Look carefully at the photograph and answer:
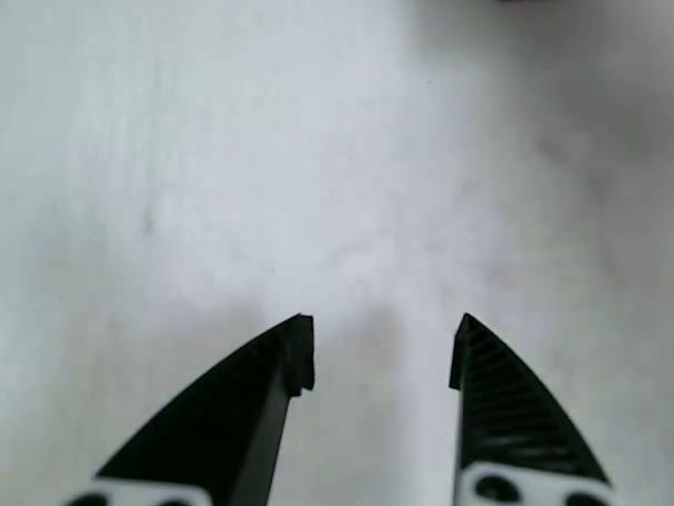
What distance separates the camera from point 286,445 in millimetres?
147

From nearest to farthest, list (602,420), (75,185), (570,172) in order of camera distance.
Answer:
(602,420), (570,172), (75,185)

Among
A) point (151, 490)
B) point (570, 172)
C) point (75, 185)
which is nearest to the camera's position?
point (151, 490)

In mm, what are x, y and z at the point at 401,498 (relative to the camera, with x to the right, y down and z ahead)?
(18, 67, 138)

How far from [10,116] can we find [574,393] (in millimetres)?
228

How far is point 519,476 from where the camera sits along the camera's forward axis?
76mm

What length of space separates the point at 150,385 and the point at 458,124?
13.3 cm

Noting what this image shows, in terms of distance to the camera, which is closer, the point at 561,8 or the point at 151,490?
the point at 151,490

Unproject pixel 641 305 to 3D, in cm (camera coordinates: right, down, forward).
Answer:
(8.7, 1.5, 14.5)

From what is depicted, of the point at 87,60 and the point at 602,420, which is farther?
the point at 87,60

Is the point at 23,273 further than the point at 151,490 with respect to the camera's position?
Yes

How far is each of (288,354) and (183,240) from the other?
7.6 centimetres

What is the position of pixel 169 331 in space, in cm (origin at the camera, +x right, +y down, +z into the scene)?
(-5.5, 2.5, 16.4)

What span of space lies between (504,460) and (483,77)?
0.449 ft

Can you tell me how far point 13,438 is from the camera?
0.527 feet

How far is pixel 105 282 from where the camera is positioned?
0.173 m

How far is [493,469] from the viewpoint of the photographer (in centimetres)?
7.8

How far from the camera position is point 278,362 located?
0.112 meters

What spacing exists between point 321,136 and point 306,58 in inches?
1.38

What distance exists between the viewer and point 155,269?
0.172m

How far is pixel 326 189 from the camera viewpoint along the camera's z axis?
172 millimetres

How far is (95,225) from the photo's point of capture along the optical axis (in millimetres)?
181

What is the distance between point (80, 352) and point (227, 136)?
8.9 centimetres
